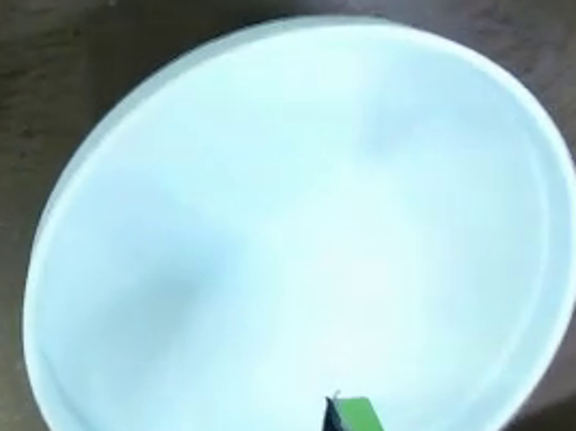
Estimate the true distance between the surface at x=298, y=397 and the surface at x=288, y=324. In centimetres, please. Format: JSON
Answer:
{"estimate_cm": 1.8}
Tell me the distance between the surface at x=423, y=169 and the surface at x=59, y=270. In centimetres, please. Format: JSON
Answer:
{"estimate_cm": 7.1}
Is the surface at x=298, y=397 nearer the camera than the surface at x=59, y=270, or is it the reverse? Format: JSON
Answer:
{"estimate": "surface at x=59, y=270"}
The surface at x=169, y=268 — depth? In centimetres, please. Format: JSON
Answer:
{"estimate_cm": 14.4}
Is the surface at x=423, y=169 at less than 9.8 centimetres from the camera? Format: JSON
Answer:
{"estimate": false}
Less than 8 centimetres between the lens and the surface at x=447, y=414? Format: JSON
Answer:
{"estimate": false}
